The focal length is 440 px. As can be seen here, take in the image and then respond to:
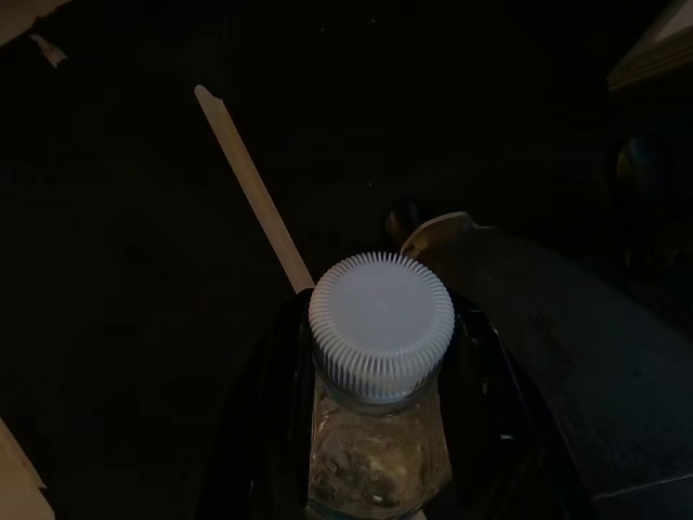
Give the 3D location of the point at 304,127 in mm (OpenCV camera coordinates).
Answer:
(-62, -173, 578)

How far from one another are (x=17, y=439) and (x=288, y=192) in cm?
67.0

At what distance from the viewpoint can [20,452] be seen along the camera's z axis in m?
0.755

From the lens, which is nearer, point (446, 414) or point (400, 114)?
point (446, 414)

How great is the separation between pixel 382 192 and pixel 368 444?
512 mm

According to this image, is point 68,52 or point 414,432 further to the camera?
point 68,52

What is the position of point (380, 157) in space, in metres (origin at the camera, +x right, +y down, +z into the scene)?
(0.038, -0.134, 0.581)

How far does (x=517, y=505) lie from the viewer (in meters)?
0.069

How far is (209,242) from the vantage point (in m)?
0.620

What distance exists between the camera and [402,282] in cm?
9.1

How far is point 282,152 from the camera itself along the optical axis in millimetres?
585

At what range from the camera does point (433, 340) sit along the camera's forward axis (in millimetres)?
81

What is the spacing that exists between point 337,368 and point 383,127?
0.531m

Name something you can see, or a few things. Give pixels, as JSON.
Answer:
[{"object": "glass jar", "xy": [374, 460]}]

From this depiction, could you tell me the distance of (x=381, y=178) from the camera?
0.585 metres

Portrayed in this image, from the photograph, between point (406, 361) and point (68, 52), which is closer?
point (406, 361)

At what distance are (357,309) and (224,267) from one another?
0.568 metres

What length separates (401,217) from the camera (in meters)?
0.591
